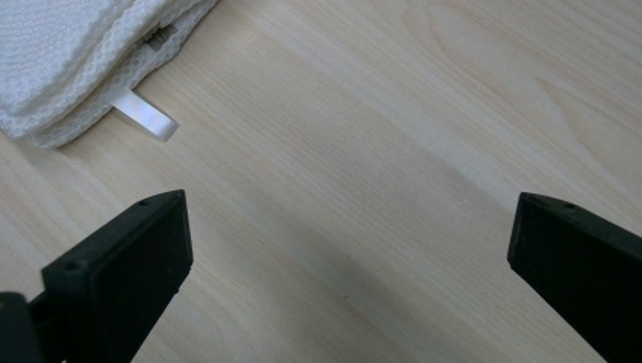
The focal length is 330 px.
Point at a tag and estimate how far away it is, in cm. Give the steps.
Position in the image: (146, 115)
Edge pixels: (119, 95), (171, 133)
Span in pixels = sqrt((171 - 119)^2 + (133 - 95)^2) = 64 px
Actual span ≈ 3.0 cm
Distance from the camera = focal length * actual span / span in pixels = 330 * 3.0 / 64 = 15.5 cm
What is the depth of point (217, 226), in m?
0.152
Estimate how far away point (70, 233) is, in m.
0.150
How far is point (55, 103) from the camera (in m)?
0.138
